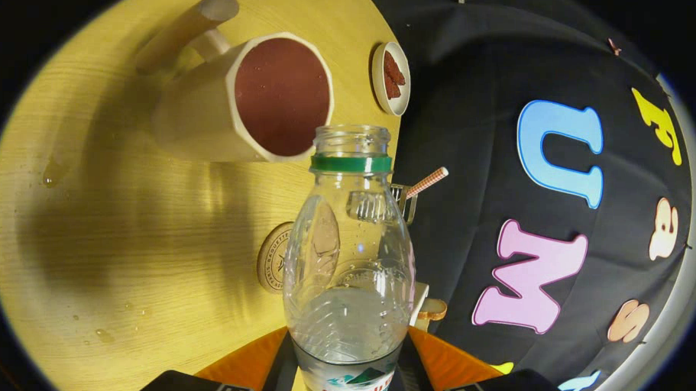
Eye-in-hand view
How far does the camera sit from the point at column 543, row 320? approx. 47.4 cm
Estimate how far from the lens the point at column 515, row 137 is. approx. 56.2 cm
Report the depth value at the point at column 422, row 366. approx. 8.0 cm
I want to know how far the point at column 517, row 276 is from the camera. approx. 53.3 cm
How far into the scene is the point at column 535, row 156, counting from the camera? approx. 53.4 cm
